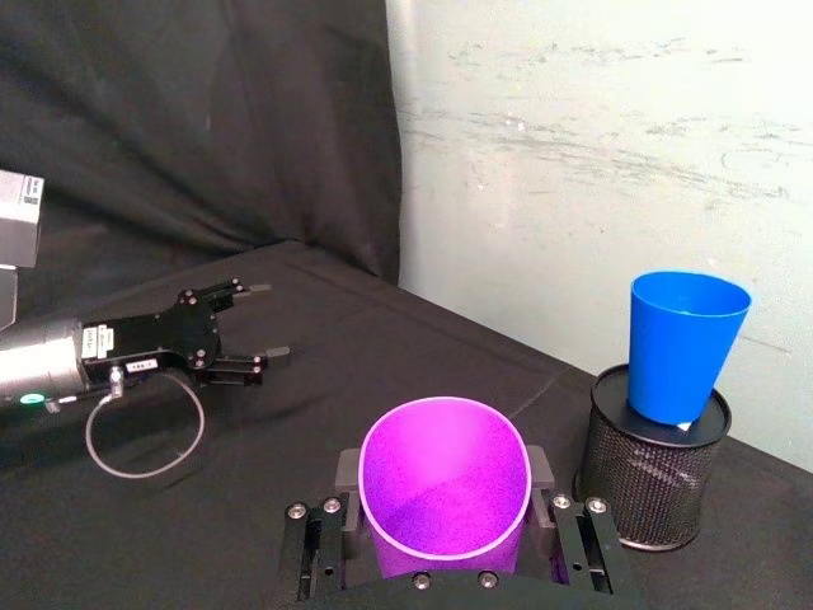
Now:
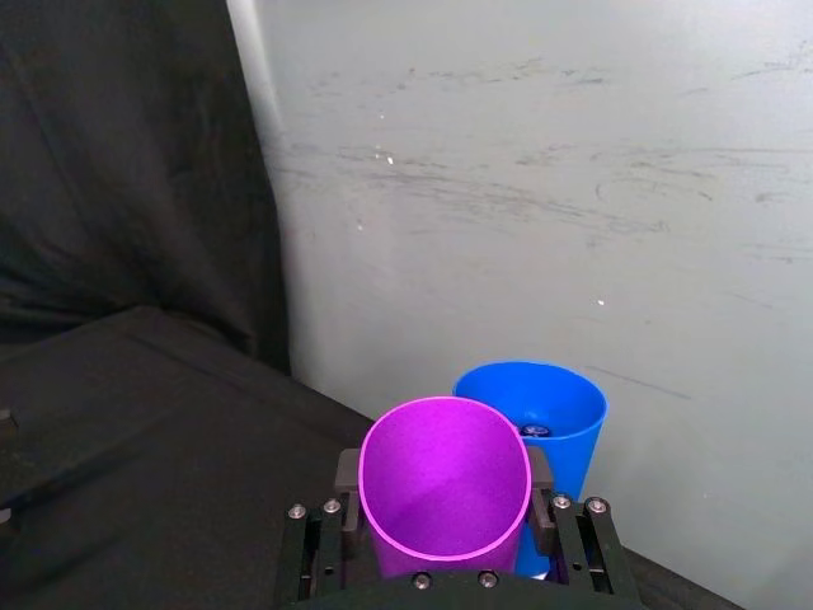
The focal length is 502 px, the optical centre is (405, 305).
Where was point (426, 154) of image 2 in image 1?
[557, 122]
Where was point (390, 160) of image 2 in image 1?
[521, 126]
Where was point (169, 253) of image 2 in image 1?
[322, 197]
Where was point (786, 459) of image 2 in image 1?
out of view
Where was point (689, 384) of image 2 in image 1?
[788, 337]
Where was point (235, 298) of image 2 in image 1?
[369, 241]
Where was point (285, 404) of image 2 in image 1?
[434, 321]
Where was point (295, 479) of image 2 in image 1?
[455, 371]
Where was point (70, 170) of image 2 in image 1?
[258, 120]
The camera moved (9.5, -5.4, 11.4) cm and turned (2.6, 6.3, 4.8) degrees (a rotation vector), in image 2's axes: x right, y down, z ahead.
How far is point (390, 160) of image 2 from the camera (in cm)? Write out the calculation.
Same point in image 1: (521, 126)
Lens distortion: small
Without the rotation = (521, 126) rotated by (-2.6, -6.3, -4.8) degrees = (449, 148)
Disparity in x = 449 - 390 = 59 px
Pixels from centre = 449 - 405 = 44 px
Depth = (focal length × move right - pixels from centre × move ahead) / disparity = (502 × 9.5 - 44 × 11.4) / 59 = (4769 - 501.6) / 59 = 4267.4 / 59 = 72.3 cm
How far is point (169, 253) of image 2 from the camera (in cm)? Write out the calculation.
Same point in image 1: (322, 197)
Lens distortion: small
Without the rotation = (322, 197) rotated by (-2.6, -6.3, -4.8) degrees = (257, 228)
Disparity in x = 257 - 169 = 88 px
Pixels from centre = 257 - 405 = -148 px
Depth = (focal length × move right - pixels from centre × move ahead) / disparity = (502 × 9.5 - (-148) × 11.4) / 88 = (4769 - (-1687.2)) / 88 = 6456.2 / 88 = 73.4 cm
